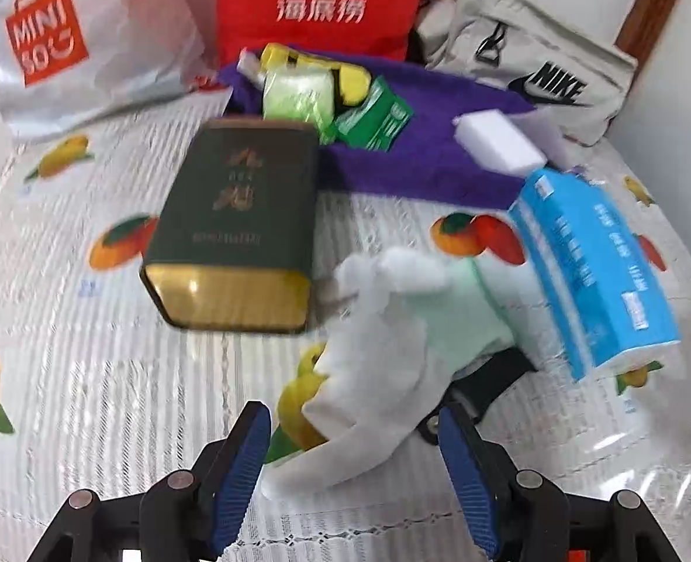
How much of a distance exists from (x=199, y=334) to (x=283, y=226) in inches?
3.22

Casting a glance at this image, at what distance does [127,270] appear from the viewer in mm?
204

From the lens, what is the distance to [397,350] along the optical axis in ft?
0.594

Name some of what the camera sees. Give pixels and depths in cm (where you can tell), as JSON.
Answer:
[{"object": "fruit-print tablecloth", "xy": [68, 350], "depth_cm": 16.7}, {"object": "white sponge", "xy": [500, 142], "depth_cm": 29.1}, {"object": "white glove", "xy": [377, 373], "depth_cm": 16.3}, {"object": "dark green tin", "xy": [237, 227], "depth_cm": 15.3}, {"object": "purple towel", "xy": [418, 157]}, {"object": "plastic bag", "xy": [68, 28]}]

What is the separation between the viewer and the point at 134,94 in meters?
0.285

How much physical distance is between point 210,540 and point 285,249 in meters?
0.115

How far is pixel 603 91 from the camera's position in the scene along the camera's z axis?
36.9cm

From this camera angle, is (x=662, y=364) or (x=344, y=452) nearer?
(x=344, y=452)

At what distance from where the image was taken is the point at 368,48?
1.206 feet

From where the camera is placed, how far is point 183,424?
0.516 feet

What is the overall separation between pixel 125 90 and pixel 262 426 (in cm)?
35.4

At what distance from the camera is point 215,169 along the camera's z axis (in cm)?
17.4

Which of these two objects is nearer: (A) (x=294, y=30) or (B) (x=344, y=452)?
(B) (x=344, y=452)

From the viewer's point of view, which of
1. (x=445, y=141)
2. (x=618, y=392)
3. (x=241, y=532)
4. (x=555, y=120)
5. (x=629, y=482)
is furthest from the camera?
(x=555, y=120)

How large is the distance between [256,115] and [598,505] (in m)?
0.329

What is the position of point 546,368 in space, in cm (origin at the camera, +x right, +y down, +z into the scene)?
(13.3, 5.5, 20.6)

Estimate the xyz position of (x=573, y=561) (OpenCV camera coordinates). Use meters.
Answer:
(0.136, 0.161, 0.130)

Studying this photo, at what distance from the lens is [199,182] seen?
6.58 inches
